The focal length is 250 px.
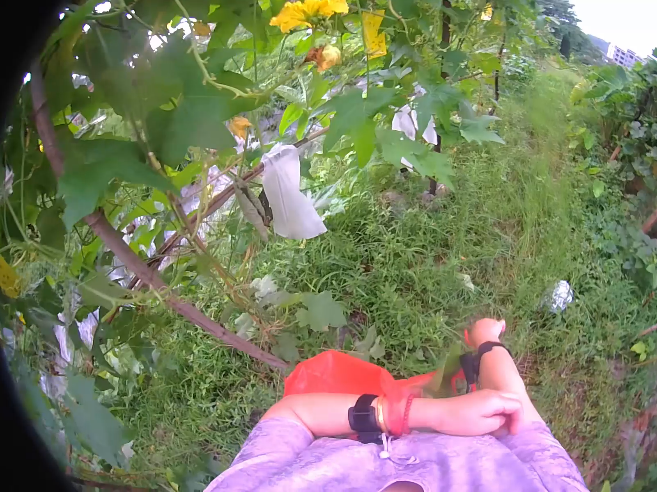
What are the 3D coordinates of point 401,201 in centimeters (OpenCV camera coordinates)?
(46.9, -29.5, 158.6)

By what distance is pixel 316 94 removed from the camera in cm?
66.7

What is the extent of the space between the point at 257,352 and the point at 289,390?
32.6 cm

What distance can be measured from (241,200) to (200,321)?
304 mm

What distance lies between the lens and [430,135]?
97.8 centimetres

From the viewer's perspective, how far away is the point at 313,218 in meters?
0.709

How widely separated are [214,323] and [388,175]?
4.658 feet

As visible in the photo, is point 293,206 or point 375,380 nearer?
point 375,380

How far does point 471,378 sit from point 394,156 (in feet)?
1.873

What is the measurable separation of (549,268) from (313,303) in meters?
1.530

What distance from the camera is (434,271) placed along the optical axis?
4.290ft

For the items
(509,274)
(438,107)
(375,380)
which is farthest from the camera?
(509,274)

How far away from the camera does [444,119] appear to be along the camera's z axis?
59.7 cm

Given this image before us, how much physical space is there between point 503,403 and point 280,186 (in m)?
0.627

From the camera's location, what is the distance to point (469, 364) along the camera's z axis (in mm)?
416

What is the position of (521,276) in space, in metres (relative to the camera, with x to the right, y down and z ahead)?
(1.178, 0.202, 1.223)

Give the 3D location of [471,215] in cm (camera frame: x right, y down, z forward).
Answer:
(99.5, -21.5, 155.6)

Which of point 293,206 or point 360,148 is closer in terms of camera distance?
point 360,148

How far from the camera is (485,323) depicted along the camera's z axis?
0.505 meters

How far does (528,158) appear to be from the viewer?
1.937 meters

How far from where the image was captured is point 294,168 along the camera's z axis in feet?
2.081

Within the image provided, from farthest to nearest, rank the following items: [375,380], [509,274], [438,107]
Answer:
[509,274]
[438,107]
[375,380]

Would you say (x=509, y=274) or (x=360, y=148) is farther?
(x=509, y=274)
